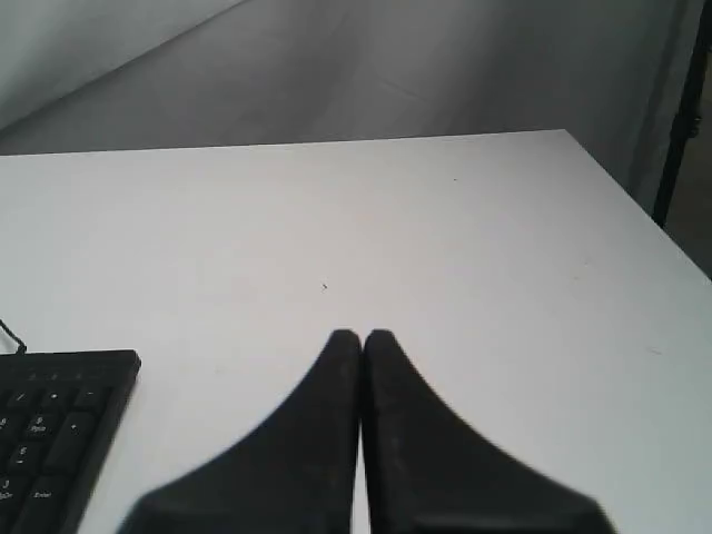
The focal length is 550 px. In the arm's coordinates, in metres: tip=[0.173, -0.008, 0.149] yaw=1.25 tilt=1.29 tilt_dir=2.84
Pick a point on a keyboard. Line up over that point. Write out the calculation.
Keyboard: at (62, 401)
Going straight down, the gripper lands: below the picture
Offset right in the picture ~ -0.173 m
Offset up in the picture ~ 0.126 m
Picture right, in the arm's axes = (cos(yaw), sin(yaw)) = (cos(1.25), sin(1.25)) = (0.315, 0.949)
Picture up, in the arm's axes = (-sin(yaw), cos(yaw)) = (-0.949, 0.315)
Move = offset right * picture right + offset up * picture up = -0.173 * (0.315, 0.949) + 0.126 * (-0.949, 0.315) = (-0.174, -0.124) m
Goal = tip + move = (0.173, -0.008) + (-0.174, -0.124) = (-0.001, -0.132) m
Distance to move = sqrt((-0.174)**2 + (-0.124)**2) = 0.214 m
Lined up to begin with (within 0.02 m)? 0.214 >= 0.02, so no
